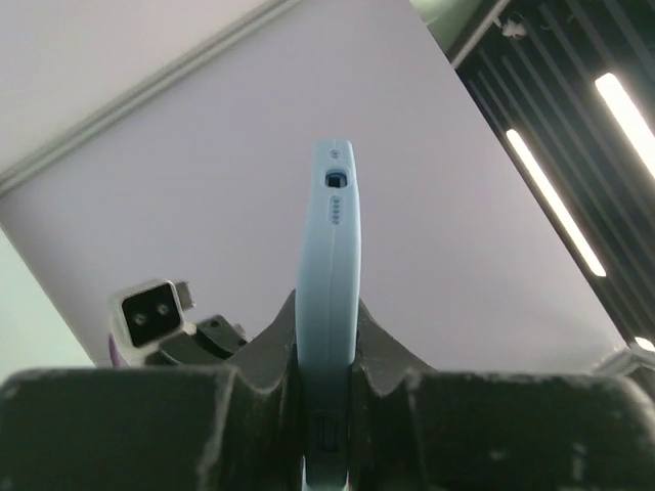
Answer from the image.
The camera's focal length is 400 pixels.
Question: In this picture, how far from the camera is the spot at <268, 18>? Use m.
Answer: 0.82

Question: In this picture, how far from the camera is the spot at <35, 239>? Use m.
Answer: 0.81

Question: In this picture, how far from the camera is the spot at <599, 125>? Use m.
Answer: 2.40

